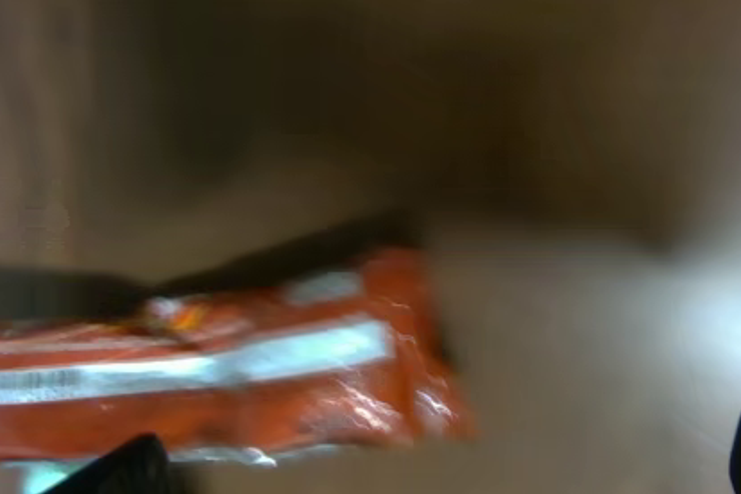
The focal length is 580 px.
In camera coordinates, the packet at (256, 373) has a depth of 0.149 m.
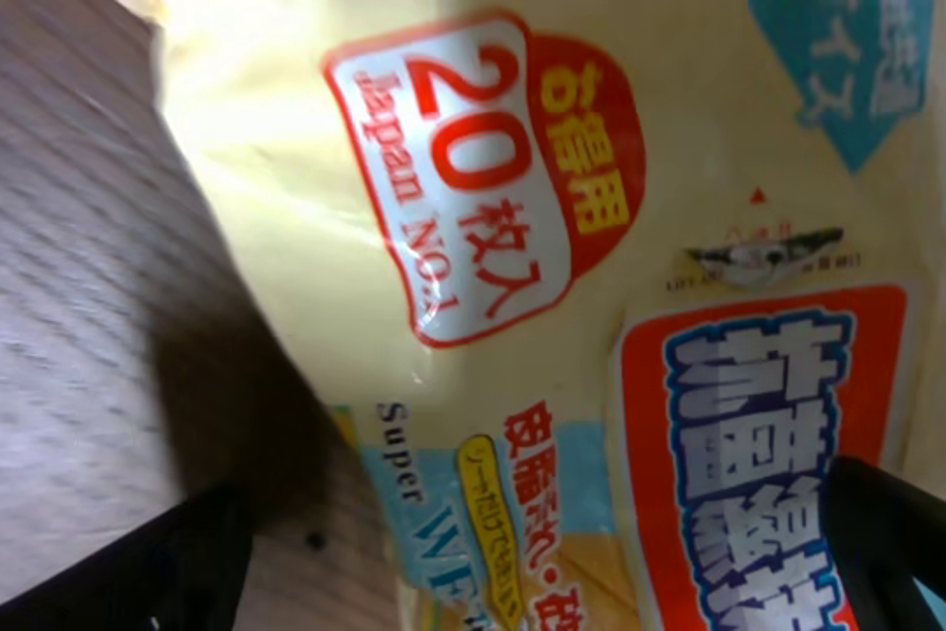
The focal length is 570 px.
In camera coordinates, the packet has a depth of 0.076 m.
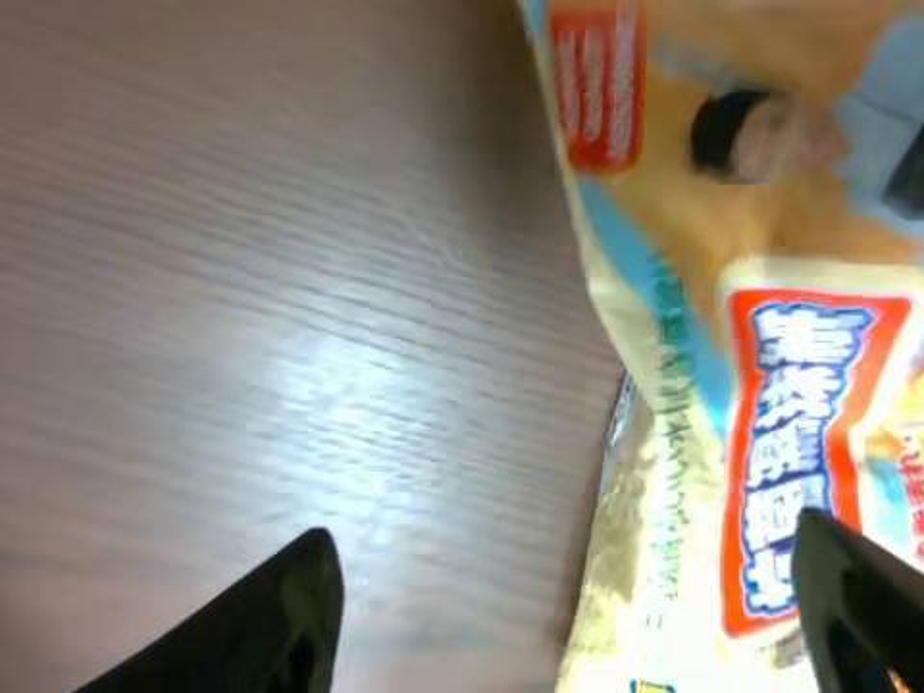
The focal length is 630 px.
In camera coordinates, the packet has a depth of 0.128 m.
